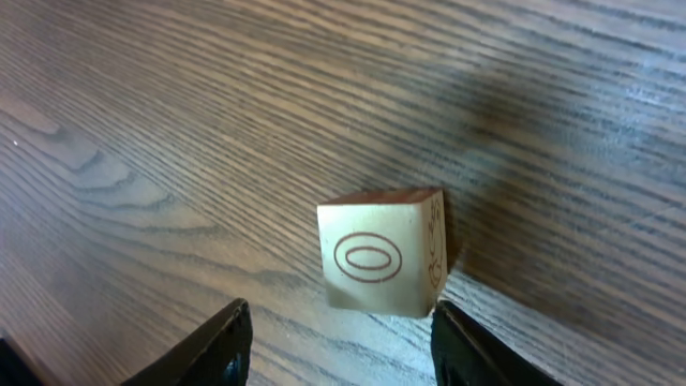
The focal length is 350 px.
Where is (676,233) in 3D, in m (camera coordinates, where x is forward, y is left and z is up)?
(0.086, -0.084, -0.010)

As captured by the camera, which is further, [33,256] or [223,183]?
[33,256]

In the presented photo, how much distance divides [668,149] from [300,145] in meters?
0.108

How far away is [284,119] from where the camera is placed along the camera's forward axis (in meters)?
0.135

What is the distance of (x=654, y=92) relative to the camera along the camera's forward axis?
0.085 metres

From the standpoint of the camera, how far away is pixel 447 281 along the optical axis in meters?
0.114

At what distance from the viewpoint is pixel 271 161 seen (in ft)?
0.459

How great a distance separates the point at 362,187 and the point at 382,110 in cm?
2.7

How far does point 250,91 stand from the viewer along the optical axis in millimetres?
140

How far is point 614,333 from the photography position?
0.311 ft

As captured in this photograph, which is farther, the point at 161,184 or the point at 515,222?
the point at 161,184

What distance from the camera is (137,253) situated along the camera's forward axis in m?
0.188

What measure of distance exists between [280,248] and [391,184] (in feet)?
0.181

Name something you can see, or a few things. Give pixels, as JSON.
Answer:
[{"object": "red oval ring", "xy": [377, 258]}]

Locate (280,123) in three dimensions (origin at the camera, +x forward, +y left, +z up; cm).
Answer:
(13.6, 2.3, 2.6)

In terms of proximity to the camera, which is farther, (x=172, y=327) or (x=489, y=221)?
(x=172, y=327)

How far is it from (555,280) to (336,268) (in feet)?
0.209

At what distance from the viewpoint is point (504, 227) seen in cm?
10.4
